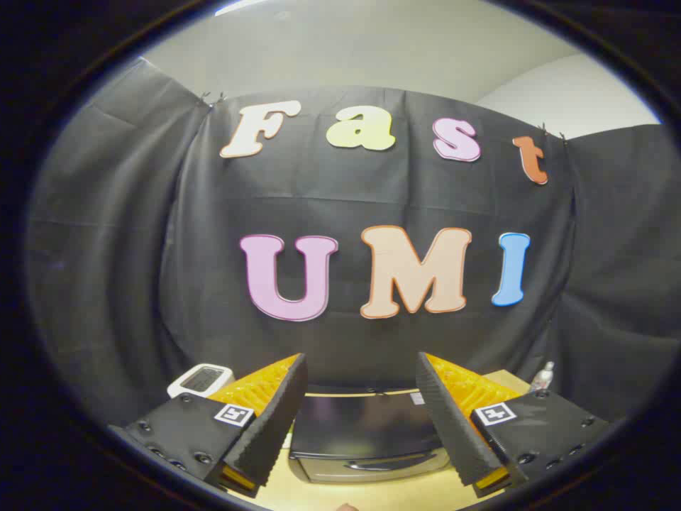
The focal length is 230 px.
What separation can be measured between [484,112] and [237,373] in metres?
1.64

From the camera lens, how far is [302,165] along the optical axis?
0.72 metres

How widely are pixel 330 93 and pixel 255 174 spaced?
0.50 meters

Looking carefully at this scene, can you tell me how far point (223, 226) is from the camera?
0.73 metres

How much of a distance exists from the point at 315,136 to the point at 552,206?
1.05 meters

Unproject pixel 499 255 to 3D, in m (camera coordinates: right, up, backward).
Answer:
(0.569, 0.004, -0.697)

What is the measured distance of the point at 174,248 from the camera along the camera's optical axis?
0.74 m

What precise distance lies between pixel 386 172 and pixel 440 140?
0.908 feet

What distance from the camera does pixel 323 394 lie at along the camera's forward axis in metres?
0.66

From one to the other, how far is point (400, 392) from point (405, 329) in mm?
269

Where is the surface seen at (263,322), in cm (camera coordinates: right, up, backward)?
(-26.4, -25.3, -72.3)

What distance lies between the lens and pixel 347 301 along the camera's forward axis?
714mm

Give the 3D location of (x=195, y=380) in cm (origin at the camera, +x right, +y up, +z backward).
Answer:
(-43.0, -39.2, -46.6)

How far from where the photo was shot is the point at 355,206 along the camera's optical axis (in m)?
0.71

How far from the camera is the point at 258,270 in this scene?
72.3 centimetres

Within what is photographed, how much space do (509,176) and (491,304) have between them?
59.1 centimetres

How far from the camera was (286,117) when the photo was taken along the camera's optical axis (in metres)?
0.73

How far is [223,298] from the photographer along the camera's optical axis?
0.73 m
